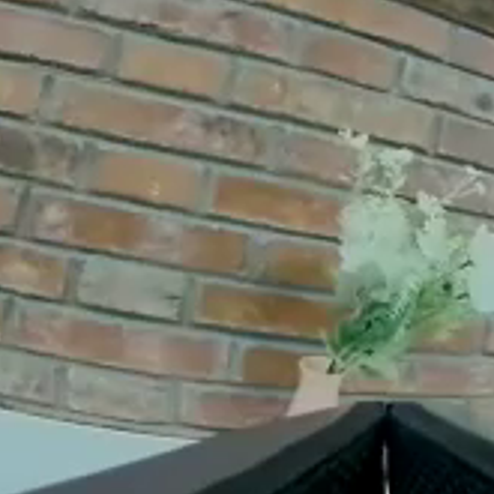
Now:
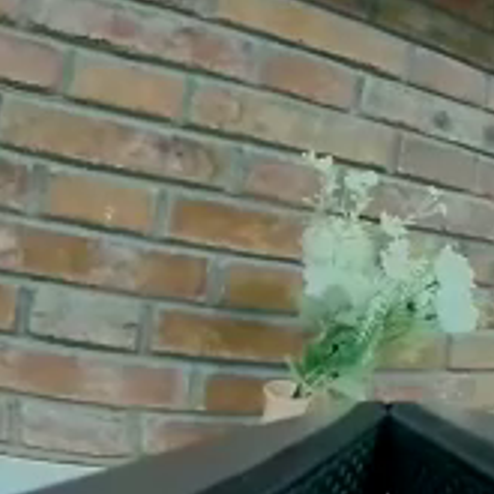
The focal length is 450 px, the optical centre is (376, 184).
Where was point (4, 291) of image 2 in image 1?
[54, 262]
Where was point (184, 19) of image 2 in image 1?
[228, 3]
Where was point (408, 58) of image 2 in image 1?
[451, 39]
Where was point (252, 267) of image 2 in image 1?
[292, 244]
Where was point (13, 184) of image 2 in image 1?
[64, 161]
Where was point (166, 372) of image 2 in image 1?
[206, 343]
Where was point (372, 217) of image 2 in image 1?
[409, 195]
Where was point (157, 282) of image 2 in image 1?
[199, 256]
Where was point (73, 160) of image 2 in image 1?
[121, 138]
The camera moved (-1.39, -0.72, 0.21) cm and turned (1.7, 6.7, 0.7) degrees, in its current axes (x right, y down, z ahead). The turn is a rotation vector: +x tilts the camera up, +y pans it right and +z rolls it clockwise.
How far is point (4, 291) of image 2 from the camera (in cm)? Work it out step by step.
Same point in image 1: (54, 262)
Lens distortion: too large to triangulate
Estimated depth ≈ 34.6 cm
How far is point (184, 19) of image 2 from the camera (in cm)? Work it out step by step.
Same point in image 1: (228, 3)
Lens distortion: too large to triangulate
Estimated depth ≈ 42.5 cm
